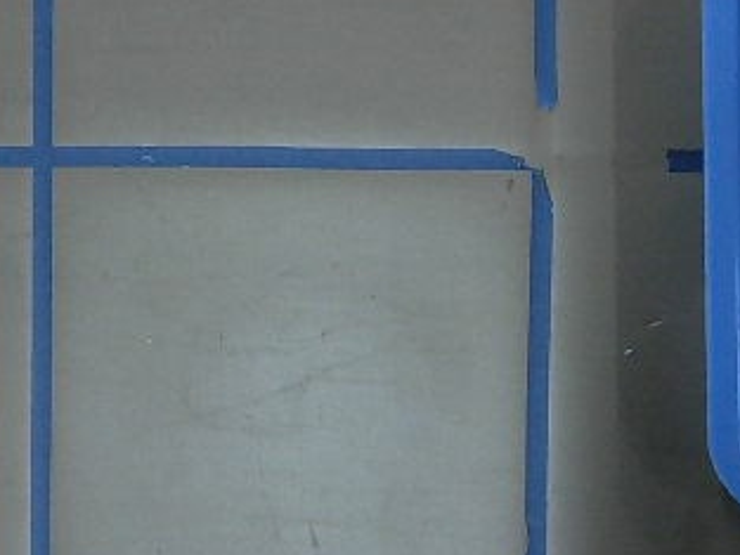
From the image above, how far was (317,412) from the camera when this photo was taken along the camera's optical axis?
0.527 m

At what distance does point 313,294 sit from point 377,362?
4.4 centimetres

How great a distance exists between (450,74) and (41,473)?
27.8 centimetres

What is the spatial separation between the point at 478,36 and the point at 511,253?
102mm

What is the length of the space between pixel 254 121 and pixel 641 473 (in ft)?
0.800

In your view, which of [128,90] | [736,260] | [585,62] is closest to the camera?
[736,260]

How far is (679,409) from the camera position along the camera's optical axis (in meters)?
0.499

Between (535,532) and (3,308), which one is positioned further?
(3,308)

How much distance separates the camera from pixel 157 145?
52.8cm

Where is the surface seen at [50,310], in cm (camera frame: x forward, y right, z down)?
(54.4, -15.5, 1.6)

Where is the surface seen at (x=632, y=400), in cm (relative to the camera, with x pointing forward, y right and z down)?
(50.2, 12.0, 5.6)

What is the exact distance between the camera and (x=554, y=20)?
0.492 meters

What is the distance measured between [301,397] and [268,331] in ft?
0.115

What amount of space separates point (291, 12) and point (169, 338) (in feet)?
0.547

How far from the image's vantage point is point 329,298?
0.521m

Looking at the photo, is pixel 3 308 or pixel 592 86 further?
pixel 3 308

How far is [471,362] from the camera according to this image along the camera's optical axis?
0.512m

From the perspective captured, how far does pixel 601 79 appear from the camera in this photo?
19.35 inches

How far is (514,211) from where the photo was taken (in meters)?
0.503

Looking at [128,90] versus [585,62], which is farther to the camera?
[128,90]

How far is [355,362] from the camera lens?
1.712 feet

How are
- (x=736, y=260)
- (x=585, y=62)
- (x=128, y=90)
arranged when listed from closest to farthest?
1. (x=736, y=260)
2. (x=585, y=62)
3. (x=128, y=90)

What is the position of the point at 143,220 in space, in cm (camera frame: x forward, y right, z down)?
(53.3, -10.9, -2.8)
